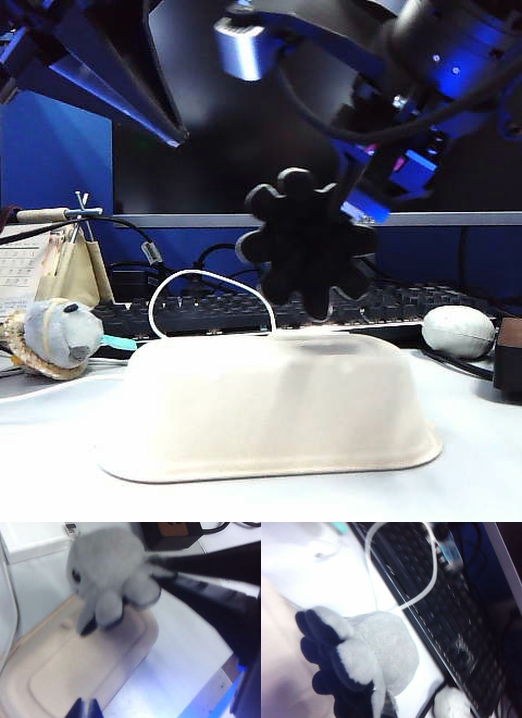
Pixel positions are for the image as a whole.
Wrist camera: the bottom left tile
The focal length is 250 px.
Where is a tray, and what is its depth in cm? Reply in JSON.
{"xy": [69, 674], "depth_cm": 21.7}
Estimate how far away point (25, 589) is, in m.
0.272
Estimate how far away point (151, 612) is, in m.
0.318
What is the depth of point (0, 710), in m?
0.236
